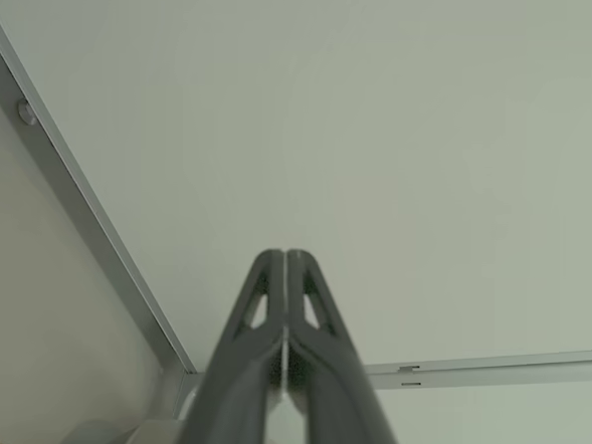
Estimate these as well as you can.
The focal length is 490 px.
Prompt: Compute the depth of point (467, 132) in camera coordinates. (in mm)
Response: ~582 millimeters

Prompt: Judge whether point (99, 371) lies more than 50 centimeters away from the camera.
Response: Yes

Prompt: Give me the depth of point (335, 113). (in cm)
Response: ~58.7 centimeters

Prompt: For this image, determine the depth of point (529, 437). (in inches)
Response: ~35.1 inches

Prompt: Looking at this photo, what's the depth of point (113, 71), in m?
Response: ~0.580 meters

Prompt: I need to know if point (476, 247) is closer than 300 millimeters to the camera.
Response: No

